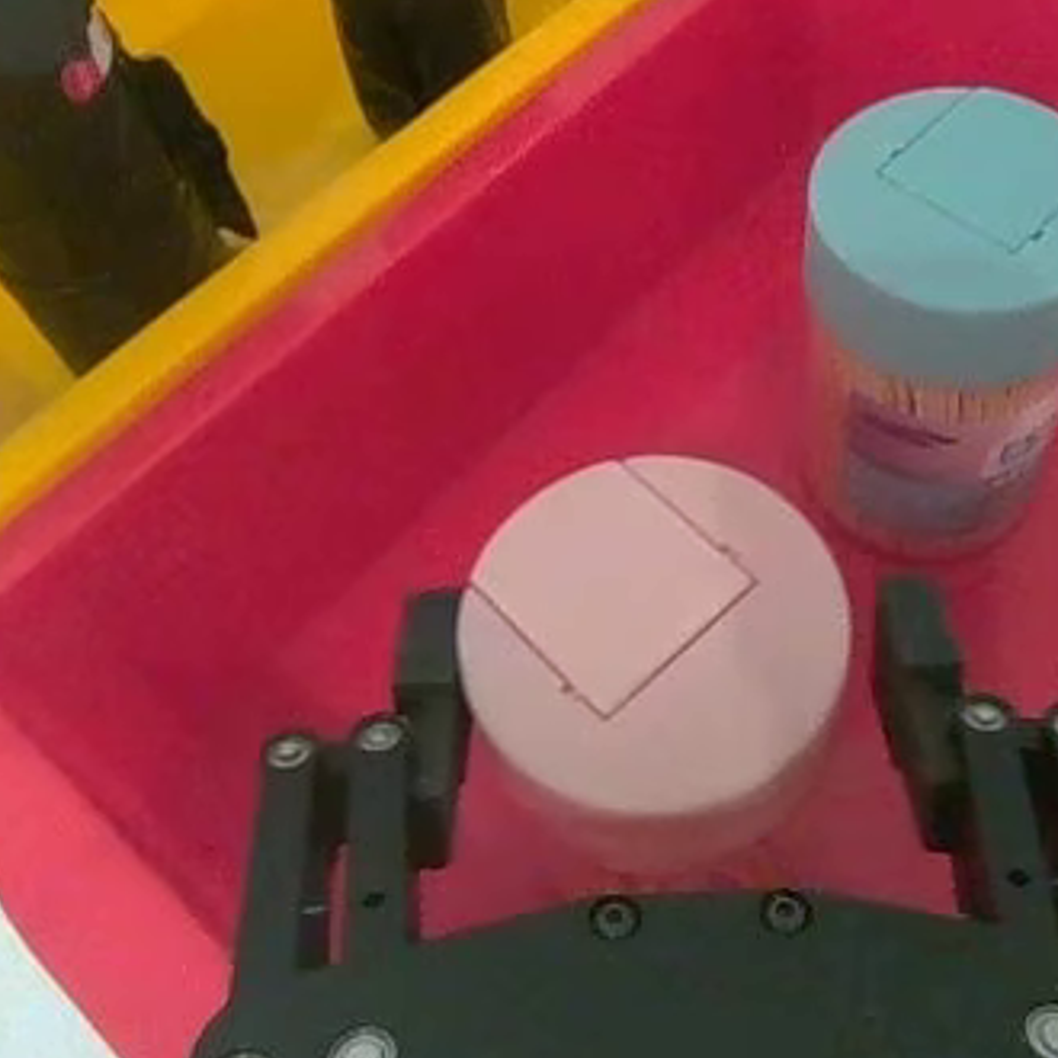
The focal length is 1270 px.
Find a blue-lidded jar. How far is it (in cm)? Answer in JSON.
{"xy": [963, 235], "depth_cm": 19.2}
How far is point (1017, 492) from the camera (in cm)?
23.2
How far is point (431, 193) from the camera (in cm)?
22.9
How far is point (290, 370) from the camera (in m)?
0.210
